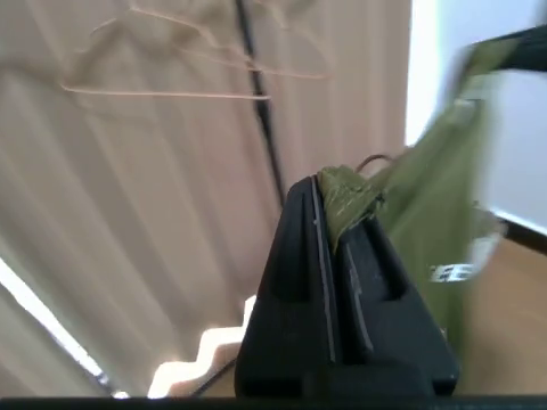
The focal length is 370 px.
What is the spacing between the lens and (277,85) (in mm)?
1007

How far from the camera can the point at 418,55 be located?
135.0cm

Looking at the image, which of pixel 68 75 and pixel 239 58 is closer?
pixel 68 75

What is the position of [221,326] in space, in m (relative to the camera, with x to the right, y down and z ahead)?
(-0.171, 0.397, 1.240)

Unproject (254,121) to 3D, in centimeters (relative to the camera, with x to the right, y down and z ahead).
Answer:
(-5.1, -22.5, 100.4)

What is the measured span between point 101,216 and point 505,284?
1.25m

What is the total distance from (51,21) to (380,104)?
3.358ft

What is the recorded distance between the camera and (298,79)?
104.4 cm

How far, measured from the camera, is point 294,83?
3.414 feet

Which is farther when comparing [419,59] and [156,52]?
[419,59]

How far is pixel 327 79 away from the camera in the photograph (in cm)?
111.7

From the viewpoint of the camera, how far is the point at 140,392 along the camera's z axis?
3.645ft

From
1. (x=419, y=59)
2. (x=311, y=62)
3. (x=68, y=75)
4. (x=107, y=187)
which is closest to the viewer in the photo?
(x=68, y=75)

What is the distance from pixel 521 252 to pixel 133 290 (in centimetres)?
130.9

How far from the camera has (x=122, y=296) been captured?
37.75 inches

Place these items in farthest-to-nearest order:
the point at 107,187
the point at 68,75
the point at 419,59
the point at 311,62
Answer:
the point at 419,59, the point at 311,62, the point at 107,187, the point at 68,75

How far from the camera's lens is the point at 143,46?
0.76 meters

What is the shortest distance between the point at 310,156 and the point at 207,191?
14.57 inches

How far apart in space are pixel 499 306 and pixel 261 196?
85.0 cm

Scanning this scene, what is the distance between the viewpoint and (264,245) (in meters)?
1.23

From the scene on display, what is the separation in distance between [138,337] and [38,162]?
0.56 meters

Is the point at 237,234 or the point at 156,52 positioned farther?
the point at 237,234

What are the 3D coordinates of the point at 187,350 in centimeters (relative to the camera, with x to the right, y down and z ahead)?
(-26.8, 45.1, 117.8)
